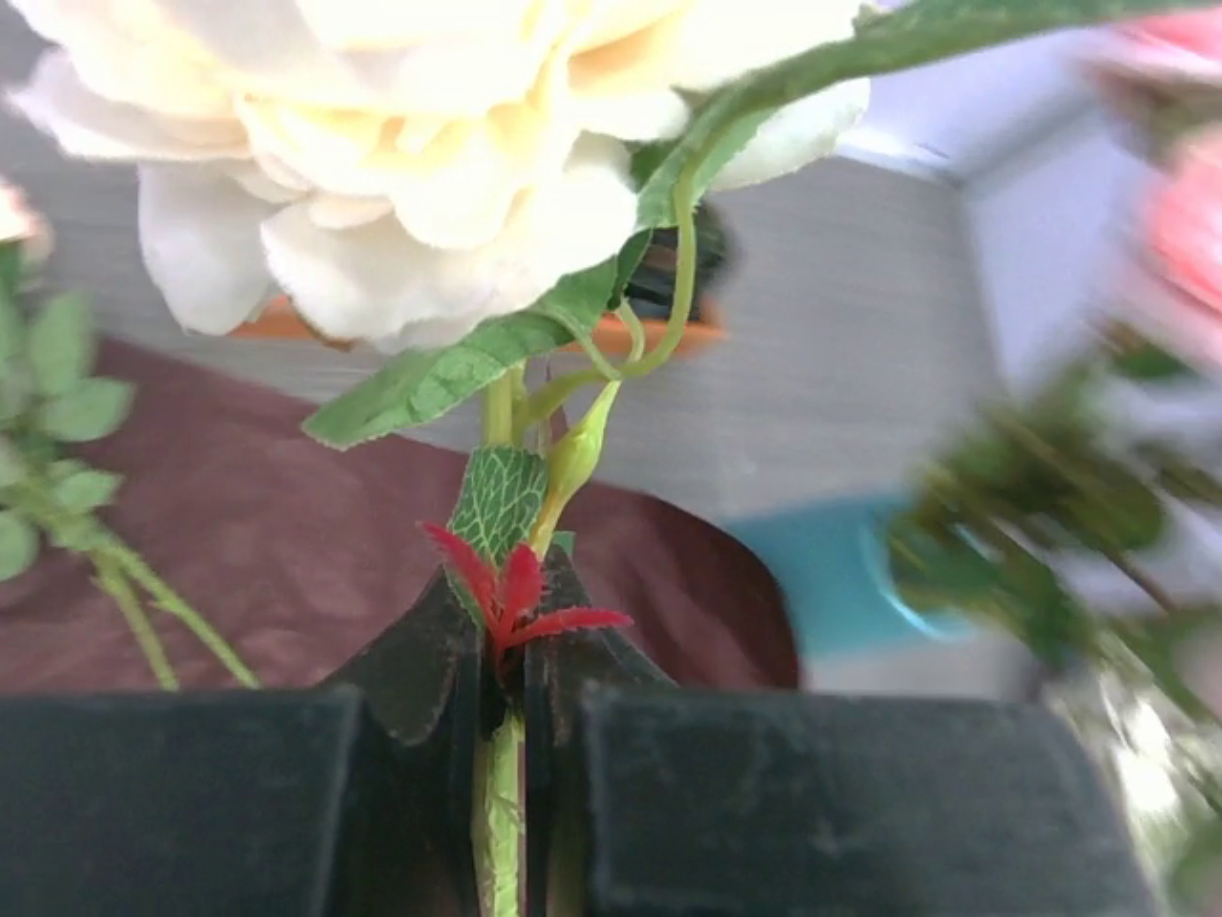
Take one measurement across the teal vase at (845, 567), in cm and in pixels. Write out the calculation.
Real size: about 7.3 cm
Edge pixels: (833, 501), (861, 650)
Apparent size = sqrt((861 - 833)^2 + (650 - 501)^2) = 152 px
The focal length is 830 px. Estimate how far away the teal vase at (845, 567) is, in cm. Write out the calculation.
Depth = focal length * real size / apparent size = 830 * 7.3 / 152 = 39.9 cm
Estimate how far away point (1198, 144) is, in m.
0.25
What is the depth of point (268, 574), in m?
0.47
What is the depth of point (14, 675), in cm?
40.5
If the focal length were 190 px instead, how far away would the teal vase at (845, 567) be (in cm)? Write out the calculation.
Depth = focal length * real size / apparent size = 190 * 7.3 / 152 = 9.1 cm
